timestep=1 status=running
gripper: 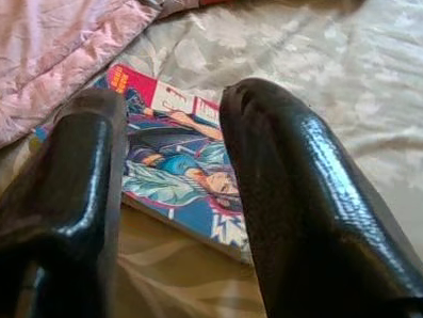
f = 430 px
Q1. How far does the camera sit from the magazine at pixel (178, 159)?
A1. 0.381 m, roughly.

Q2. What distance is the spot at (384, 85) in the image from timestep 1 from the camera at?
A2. 0.525 m from the camera.

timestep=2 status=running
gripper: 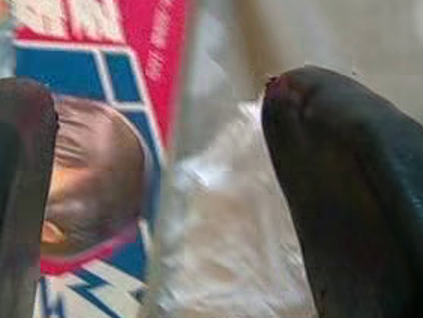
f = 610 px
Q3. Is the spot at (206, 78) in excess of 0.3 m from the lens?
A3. Nope.

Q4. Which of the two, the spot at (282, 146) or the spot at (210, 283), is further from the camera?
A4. The spot at (210, 283) is the more distant one.

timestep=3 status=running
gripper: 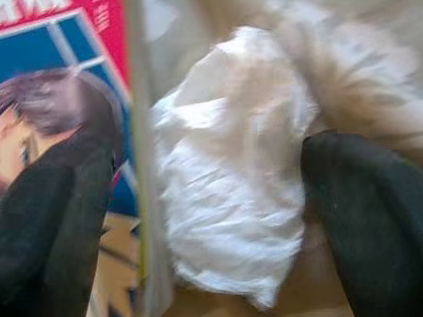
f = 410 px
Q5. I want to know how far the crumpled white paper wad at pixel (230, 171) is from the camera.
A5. Estimated at 0.100 m.

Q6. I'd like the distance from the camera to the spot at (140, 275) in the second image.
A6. Maybe 0.164 m.

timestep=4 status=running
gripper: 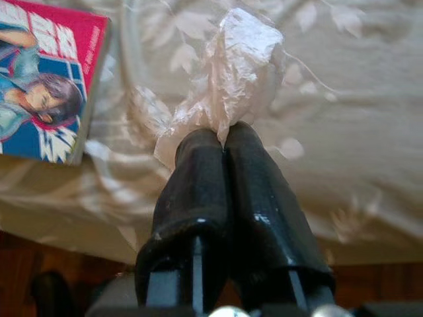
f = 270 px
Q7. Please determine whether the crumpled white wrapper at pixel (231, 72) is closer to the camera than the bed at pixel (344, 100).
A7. Yep.

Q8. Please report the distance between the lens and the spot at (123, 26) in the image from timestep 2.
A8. Approximately 0.183 m.

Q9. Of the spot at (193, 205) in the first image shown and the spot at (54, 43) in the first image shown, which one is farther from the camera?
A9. It would be the spot at (54, 43) in the first image shown.

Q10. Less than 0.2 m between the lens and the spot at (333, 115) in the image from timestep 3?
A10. Yep.

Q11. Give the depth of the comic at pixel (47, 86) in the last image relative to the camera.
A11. Close to 0.245 m.

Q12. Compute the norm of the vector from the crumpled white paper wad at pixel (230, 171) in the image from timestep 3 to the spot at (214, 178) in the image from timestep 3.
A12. About 0.004 m apart.

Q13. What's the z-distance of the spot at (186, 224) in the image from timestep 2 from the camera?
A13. Looks like 0.167 m.

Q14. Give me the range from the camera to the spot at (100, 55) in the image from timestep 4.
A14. Looks like 0.254 m.

